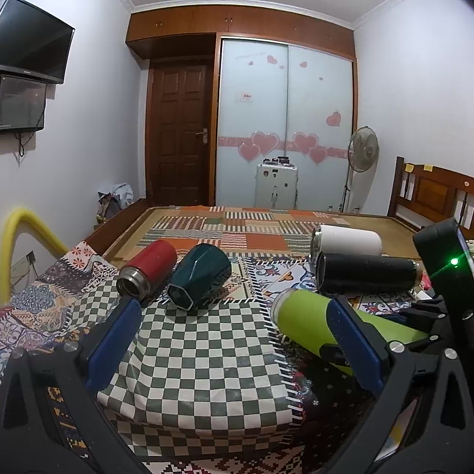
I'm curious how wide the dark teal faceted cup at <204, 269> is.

Close to 60 mm.

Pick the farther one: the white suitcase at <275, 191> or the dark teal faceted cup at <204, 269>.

It would be the white suitcase.

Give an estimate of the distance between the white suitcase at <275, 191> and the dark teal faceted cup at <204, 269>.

Roughly 1665 mm in a straight line.

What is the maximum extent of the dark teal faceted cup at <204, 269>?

Around 99 mm long.

